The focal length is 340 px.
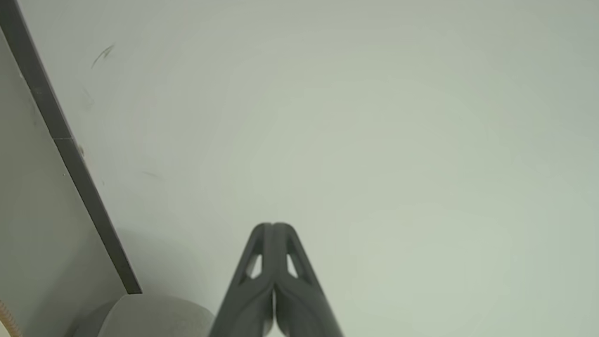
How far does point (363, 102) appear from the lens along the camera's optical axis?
0.443 meters

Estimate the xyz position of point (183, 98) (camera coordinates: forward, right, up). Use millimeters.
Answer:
(459, -156, 93)

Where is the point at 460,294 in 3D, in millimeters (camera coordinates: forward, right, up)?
(563, 271, -212)

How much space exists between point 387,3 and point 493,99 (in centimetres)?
17.2

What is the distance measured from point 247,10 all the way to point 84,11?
0.210m

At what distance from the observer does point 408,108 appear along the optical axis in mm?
441

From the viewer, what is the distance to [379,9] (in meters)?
0.403

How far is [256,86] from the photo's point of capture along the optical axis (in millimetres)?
446

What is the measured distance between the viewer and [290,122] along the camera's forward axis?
0.460 metres

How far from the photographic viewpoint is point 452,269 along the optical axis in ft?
1.742

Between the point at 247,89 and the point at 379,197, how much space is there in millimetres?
234

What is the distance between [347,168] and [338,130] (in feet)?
0.182

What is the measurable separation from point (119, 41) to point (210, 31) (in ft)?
0.402

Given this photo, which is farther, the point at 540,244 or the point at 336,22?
the point at 540,244

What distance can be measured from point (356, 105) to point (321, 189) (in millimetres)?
126

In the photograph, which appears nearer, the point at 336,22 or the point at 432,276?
the point at 336,22

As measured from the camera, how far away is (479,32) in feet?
1.327

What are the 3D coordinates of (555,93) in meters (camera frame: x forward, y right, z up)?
(0.422, 0.302, 0.088)

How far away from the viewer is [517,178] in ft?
1.525

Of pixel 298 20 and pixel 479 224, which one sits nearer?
pixel 298 20

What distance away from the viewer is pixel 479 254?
1.690 feet
